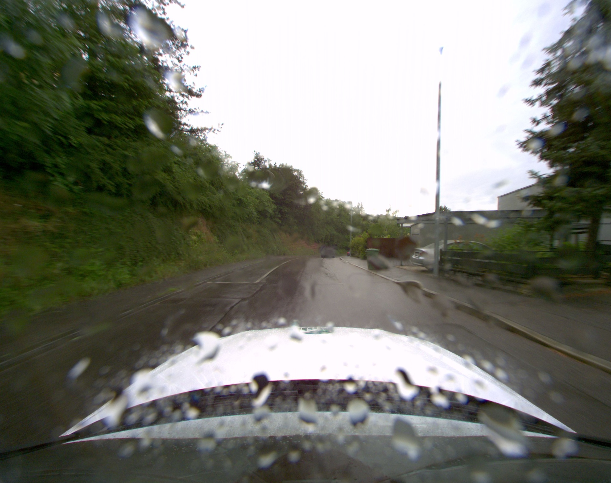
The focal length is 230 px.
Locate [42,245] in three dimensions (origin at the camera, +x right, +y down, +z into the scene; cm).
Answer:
(-624, 13, 534)

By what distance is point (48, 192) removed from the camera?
239 inches

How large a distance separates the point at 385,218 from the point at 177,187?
5723 cm

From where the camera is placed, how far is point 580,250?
227 inches

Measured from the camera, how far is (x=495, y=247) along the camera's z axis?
663 cm

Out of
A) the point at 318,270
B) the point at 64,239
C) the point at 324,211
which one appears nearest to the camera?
the point at 64,239

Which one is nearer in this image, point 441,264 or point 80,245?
point 80,245

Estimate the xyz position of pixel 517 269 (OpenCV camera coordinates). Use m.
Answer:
(4.94, 0.69, 5.45)

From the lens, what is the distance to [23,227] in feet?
16.8

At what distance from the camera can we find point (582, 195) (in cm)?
495

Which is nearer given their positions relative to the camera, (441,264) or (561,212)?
(561,212)

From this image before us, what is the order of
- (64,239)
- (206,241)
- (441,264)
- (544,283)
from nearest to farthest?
(544,283), (64,239), (441,264), (206,241)

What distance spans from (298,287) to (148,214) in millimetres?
6817

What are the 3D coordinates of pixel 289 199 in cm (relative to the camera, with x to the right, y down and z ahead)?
(-343, -685, 3941)

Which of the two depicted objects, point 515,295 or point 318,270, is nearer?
point 515,295

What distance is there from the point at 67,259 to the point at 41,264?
0.59 m

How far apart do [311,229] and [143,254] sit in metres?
52.7

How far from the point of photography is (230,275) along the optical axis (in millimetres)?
10306

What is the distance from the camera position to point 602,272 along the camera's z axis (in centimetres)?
528

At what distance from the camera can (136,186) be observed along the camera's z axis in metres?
8.72

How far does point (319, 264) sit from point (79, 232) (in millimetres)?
12437

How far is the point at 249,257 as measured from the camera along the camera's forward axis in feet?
68.3

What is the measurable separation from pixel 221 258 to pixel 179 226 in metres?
3.39
